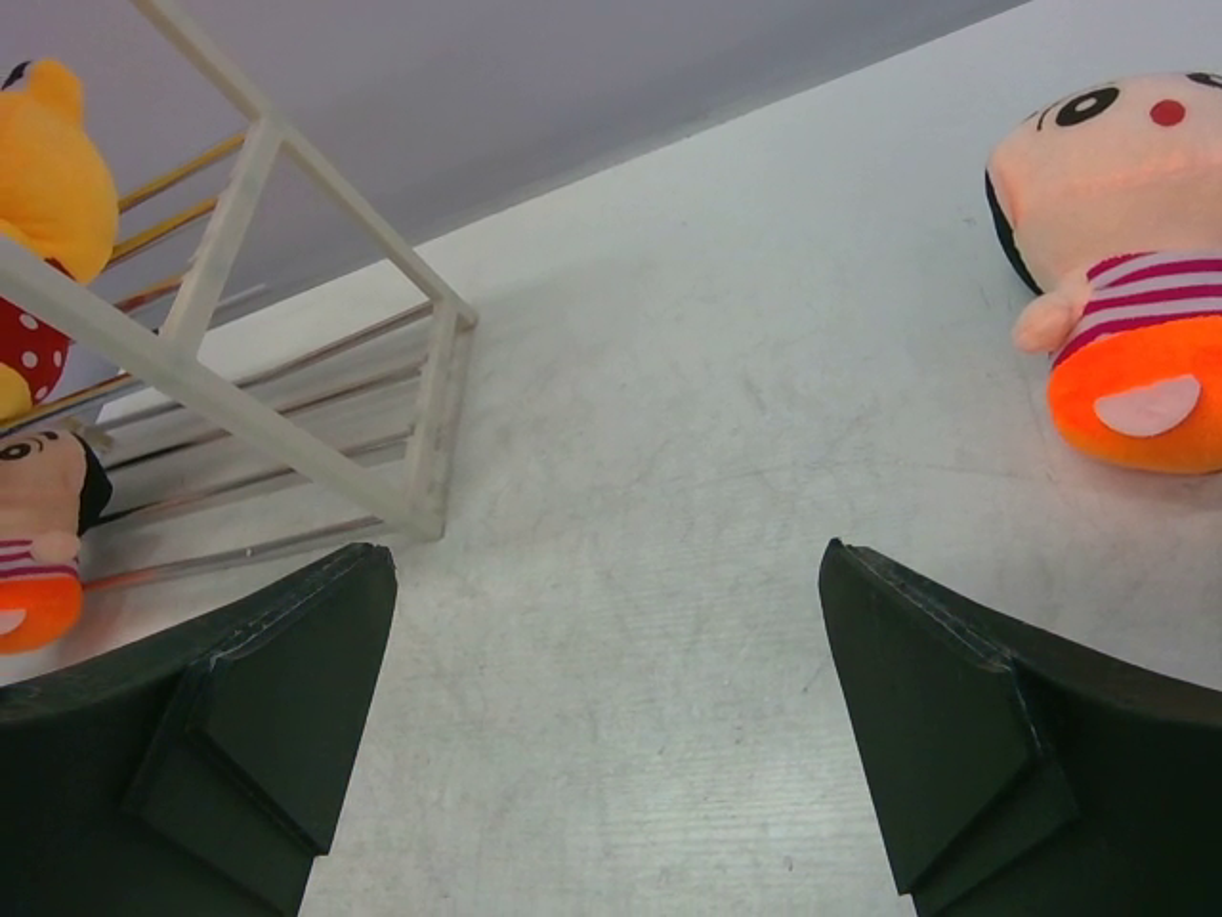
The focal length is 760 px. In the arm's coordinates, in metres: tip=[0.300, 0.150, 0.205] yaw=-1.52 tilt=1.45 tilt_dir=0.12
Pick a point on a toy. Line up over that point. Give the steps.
Toy: at (1104, 182)
Going straight down, the gripper lands at: (845, 746)
Offset right in the picture: about 0.146 m
Offset up in the picture: about 0.174 m
Picture right, in the arm's axes = (cos(yaw), sin(yaw)) = (cos(-1.52), sin(-1.52)) = (0.051, -0.999)
Picture up, in the arm's axes = (-sin(yaw), cos(yaw)) = (0.999, 0.051)
Move = offset right * picture right + offset up * picture up = 0.146 * (0.051, -0.999) + 0.174 * (0.999, 0.051) = (0.181, -0.137) m
Target = tip + move = (0.300, 0.150) + (0.181, -0.137) = (0.481, 0.013) m
Distance to move = sqrt(0.181^2 + (-0.137)^2) = 0.227 m
Lined up before moving (within 0.02 m)? 0.227 >= 0.02, so no
